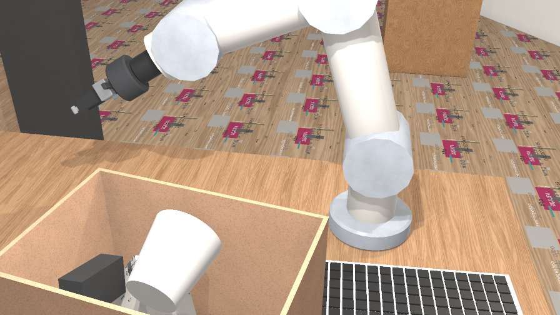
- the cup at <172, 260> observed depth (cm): 56
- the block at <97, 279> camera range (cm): 61
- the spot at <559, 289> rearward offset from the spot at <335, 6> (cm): 98
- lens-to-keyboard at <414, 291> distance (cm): 81
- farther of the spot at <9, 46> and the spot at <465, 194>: spot at <9, 46>
